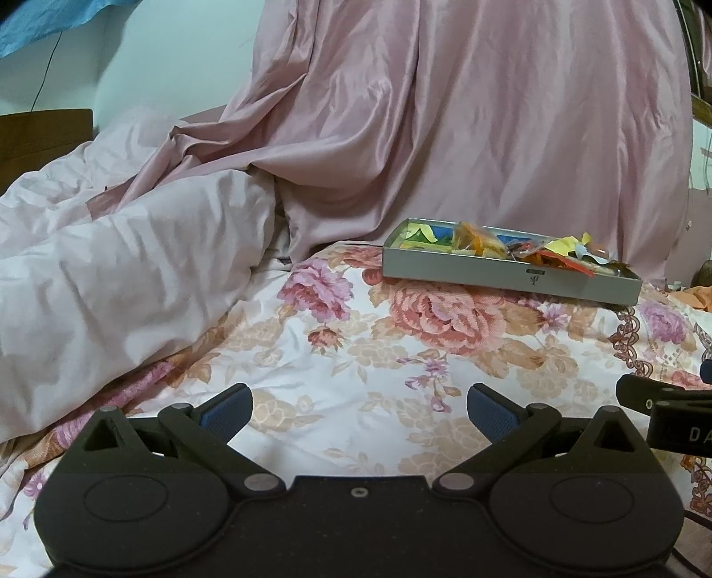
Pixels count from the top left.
What's the range from the camera to the surface at (78, 336)? (Unit: mm) Digits only.
Answer:
194
Along the viewing direction, how far away is the pink duvet @ (111, 276)? (Unit: mm) Digits only.
Answer:
231
For this photo, is the surface at (218, 446) or the surface at (312, 412) closer to the camera?
Answer:
surface at (218, 446)
